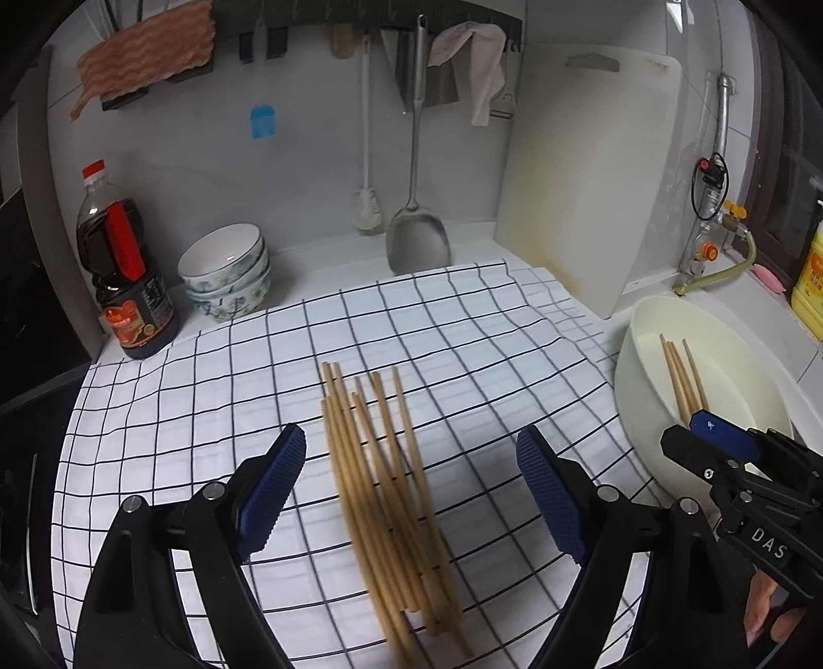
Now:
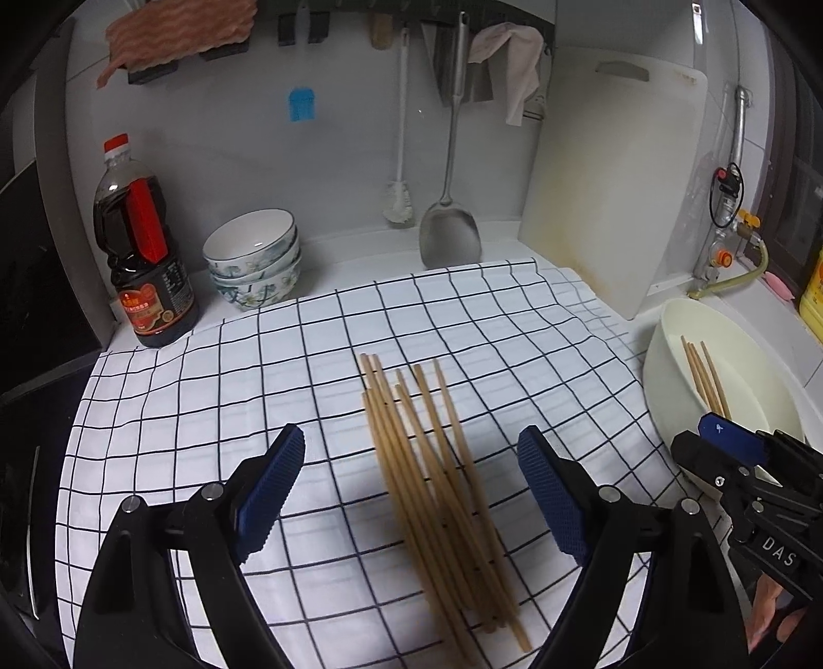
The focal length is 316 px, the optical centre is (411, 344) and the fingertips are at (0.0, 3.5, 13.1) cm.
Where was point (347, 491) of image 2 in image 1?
[302, 493]
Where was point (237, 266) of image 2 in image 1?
[208, 281]
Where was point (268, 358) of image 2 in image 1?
[238, 368]
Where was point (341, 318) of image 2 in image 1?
[306, 328]
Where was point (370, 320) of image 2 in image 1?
[334, 328]
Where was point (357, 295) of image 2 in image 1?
[323, 304]
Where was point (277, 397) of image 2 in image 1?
[244, 405]
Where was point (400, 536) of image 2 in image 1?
[349, 538]
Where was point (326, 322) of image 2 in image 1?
[293, 332]
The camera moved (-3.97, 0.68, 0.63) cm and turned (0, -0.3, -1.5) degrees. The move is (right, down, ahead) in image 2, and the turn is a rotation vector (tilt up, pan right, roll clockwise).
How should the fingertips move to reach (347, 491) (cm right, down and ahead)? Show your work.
Same point in image 1: (302, 493)
Lens distortion: too large to triangulate
Depth by eye ~ 21.0 cm
Right of the camera ~ -4.7 cm
Down from the camera ~ 10.8 cm
From the fingertips = (right, down, depth) - fingertips = (-4.7, 10.8, 21.0) - (0.0, 3.5, 13.1) = (-4.7, 7.3, 7.9) cm
Between the fingers? no
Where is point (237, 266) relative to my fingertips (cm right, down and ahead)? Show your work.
Same point in image 1: (208, 281)
Lens distortion: too large to triangulate
Depth by eye ~ 28.5 cm
Right of the camera ~ -18.0 cm
Down from the camera ~ -8.1 cm
From the fingertips = (right, down, depth) - fingertips = (-18.0, -8.1, 28.5) - (0.0, 3.5, 13.1) = (-18.0, -11.6, 15.4) cm
Between the fingers? no
